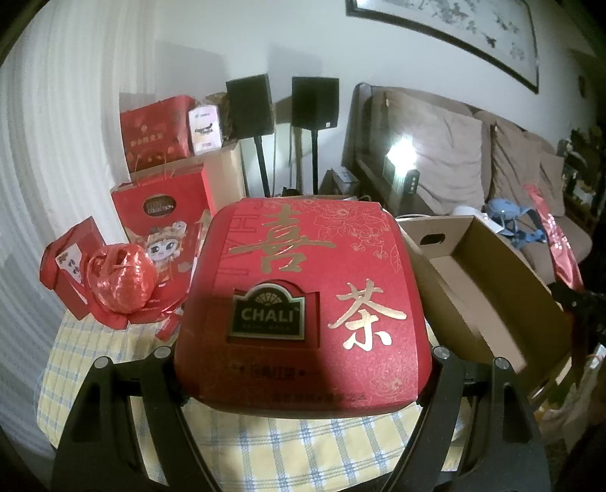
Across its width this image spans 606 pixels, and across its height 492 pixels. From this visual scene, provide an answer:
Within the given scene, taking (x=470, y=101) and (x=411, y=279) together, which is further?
(x=470, y=101)

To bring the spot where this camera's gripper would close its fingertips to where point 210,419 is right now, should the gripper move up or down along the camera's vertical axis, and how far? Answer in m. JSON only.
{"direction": "down", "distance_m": 0.142}

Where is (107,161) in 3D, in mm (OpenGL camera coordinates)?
(-640, 272, -538)

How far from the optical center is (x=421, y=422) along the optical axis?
0.138 ft

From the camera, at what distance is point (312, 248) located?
0.070 metres

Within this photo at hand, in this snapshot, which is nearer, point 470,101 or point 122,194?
point 122,194

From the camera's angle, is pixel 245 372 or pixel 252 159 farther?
pixel 252 159

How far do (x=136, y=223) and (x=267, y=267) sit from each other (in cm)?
77.5

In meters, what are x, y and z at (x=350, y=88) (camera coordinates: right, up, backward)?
(0.235, 0.744, -0.925)

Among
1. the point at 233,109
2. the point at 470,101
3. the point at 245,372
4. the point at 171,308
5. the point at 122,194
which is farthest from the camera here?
the point at 470,101

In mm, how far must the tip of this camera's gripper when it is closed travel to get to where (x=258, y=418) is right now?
149

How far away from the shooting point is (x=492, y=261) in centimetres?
37.4

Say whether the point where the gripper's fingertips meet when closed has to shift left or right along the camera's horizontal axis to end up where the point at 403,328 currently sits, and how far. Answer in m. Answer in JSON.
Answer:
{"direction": "right", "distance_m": 0.029}

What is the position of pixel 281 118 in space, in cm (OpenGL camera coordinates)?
(-9.4, 59.0, -99.2)

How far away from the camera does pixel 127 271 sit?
0.239 meters

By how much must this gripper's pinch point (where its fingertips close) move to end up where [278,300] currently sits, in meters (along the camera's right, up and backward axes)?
(-0.006, 0.020, 0.070)

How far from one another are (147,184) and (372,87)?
1.021 m

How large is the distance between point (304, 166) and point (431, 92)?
2.760ft

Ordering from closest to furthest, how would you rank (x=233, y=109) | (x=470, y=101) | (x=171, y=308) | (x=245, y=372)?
(x=245, y=372) → (x=171, y=308) → (x=233, y=109) → (x=470, y=101)

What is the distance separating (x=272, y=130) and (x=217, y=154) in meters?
0.219

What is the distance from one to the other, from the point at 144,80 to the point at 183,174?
57.9 cm

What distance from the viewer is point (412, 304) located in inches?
2.44

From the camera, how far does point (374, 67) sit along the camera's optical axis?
2.824ft

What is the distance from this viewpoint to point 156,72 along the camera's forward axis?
0.729 m

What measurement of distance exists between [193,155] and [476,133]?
4.116ft

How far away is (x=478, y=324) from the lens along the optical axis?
0.317 m

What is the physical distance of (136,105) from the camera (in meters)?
0.649
